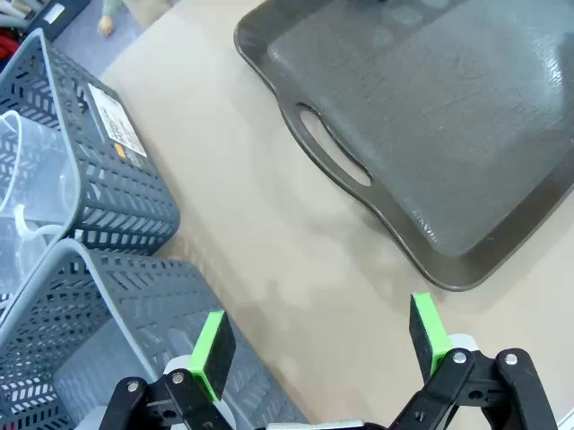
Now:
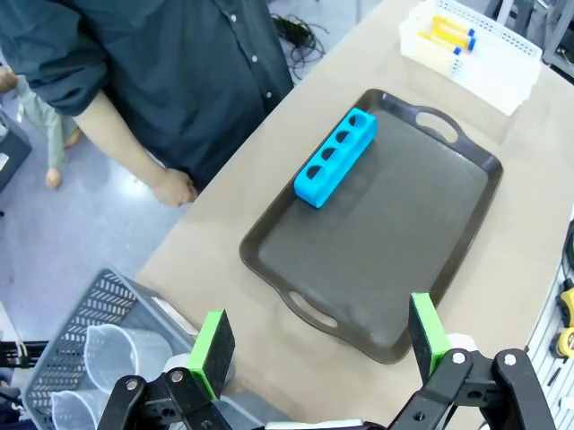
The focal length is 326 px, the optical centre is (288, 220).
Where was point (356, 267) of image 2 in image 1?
[428, 97]
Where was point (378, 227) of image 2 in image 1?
[476, 52]
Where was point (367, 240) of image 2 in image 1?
[454, 62]
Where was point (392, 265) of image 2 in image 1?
[490, 114]
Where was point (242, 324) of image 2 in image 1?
[211, 151]
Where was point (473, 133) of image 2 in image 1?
out of view
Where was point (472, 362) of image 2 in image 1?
on the gripper
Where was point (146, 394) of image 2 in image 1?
on the gripper
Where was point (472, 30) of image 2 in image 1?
out of view
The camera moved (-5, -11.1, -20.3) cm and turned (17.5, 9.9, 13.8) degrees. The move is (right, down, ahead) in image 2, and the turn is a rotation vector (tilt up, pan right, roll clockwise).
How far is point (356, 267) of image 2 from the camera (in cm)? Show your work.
In image 1: (428, 97)
Lens distortion: too large to triangulate
Estimated depth ~ 47.2 cm
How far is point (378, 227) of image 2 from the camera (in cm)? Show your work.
In image 1: (476, 52)
Lens distortion: too large to triangulate
Estimated depth ~ 48.7 cm
